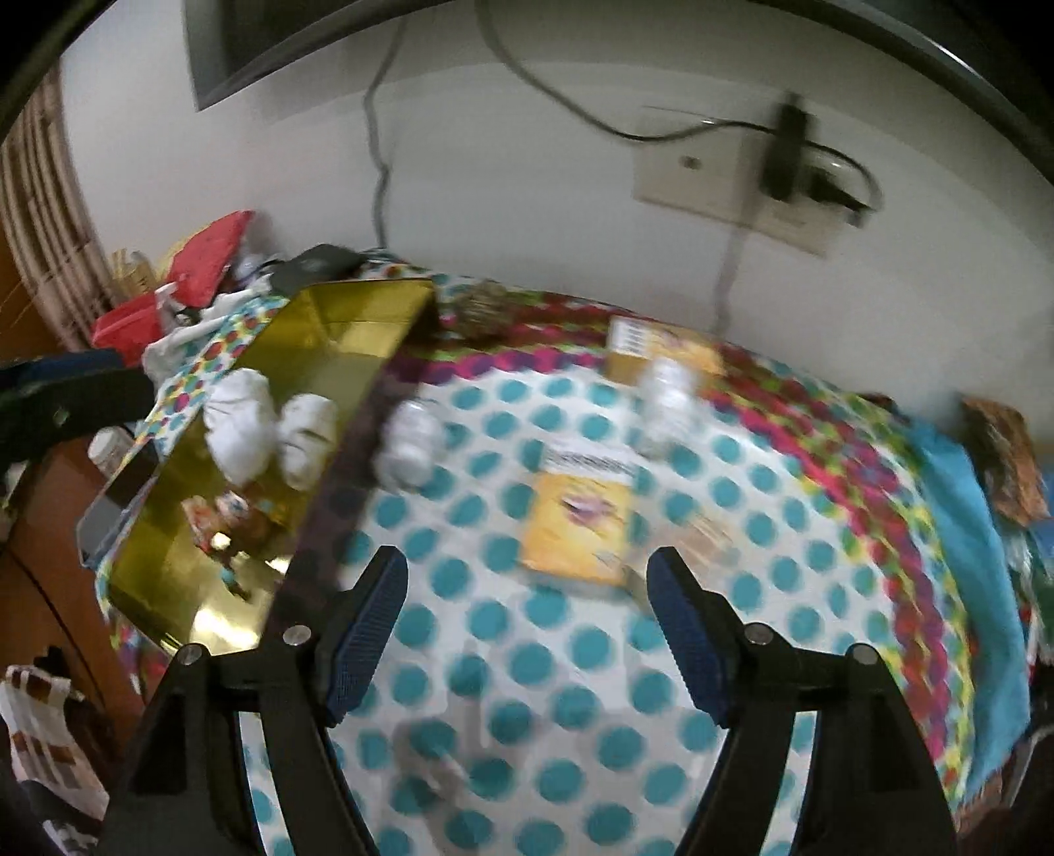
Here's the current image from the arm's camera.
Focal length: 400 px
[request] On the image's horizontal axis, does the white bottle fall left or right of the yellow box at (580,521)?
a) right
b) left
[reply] b
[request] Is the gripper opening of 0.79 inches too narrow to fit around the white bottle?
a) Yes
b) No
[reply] a
